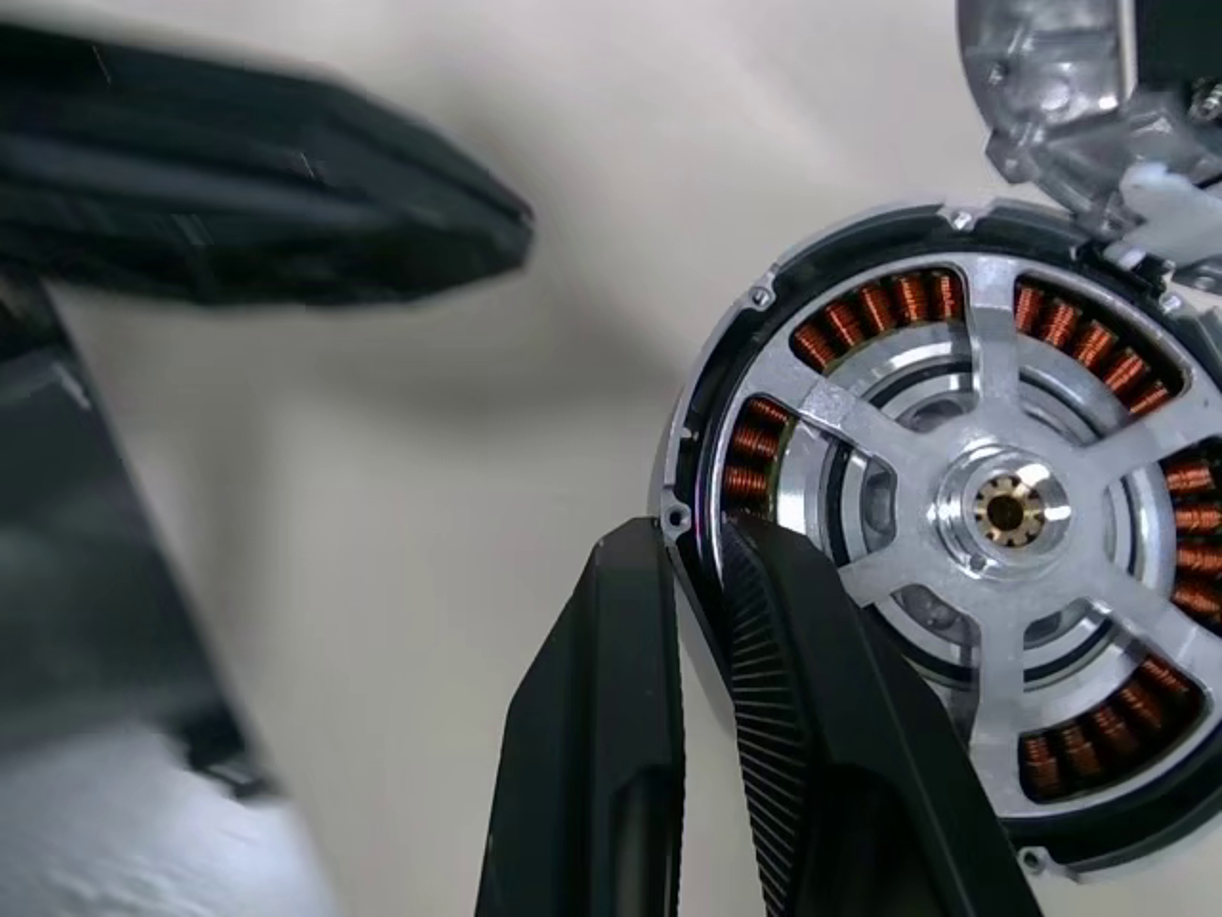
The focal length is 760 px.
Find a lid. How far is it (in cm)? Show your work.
Position in the image: (163, 176)
Edges: (236, 303), (276, 75)
Size in the image = √((276 − 236)² + (303 − 75)²) = 231 px
Physical size ≈ 2.6 cm
Distance = focal length × physical size ÷ size in the image = 760 × 2.6 ÷ 231 = 8.6 cm
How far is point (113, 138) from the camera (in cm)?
8.1
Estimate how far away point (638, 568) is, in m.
0.077
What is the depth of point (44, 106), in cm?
8.0
